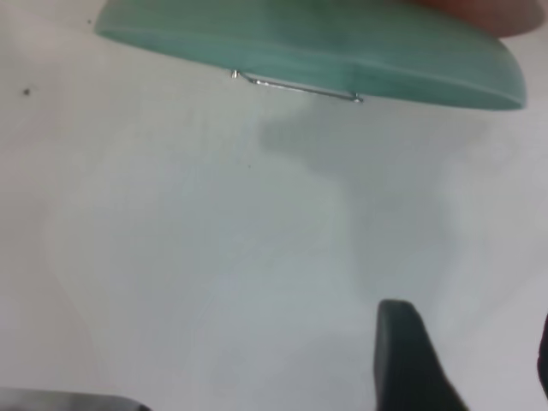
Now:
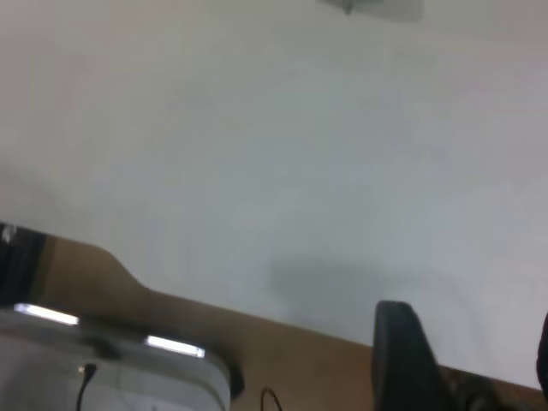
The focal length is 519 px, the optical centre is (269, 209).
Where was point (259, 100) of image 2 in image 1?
[257, 220]
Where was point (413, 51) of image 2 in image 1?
[440, 127]
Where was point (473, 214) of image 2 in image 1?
[521, 304]
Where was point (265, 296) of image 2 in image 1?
out of view
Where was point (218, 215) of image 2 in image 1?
[234, 348]
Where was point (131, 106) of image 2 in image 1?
[110, 253]
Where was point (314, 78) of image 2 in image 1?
[319, 182]
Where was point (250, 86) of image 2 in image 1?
[243, 205]
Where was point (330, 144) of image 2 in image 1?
[348, 254]
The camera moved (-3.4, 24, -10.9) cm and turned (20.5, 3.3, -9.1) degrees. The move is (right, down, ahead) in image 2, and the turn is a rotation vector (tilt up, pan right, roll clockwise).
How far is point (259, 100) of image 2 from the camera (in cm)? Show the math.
Match in image 1: (257, 220)
Lens distortion: small
Without the rotation = (257, 220) rotated by (-20.5, -3.3, 9.1) degrees = (207, 410)
Parallax in y = 410 - 100 = 310 px
Pixels from centre = 410 - 209 = 201 px
Depth = (focal length × move down - pixels from centre × move ahead) / parallax = (519 × 24 - 201 × (-10.9)) / 310 = (12456 - (-2190.9)) / 310 = 14646.9 / 310 = 47.2 cm
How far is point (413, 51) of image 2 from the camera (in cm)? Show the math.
Match in image 1: (440, 127)
Lens distortion: small
Without the rotation = (440, 127) rotated by (-20.5, -3.3, 9.1) degrees = (406, 340)
Parallax in y = 340 - 51 = 289 px
Pixels from centre = 340 - 209 = 131 px
Depth = (focal length × move down - pixels from centre × move ahead) / parallax = (519 × 24 - 131 × (-10.9)) / 289 = (12456 - (-1427.9)) / 289 = 13883.9 / 289 = 48.0 cm
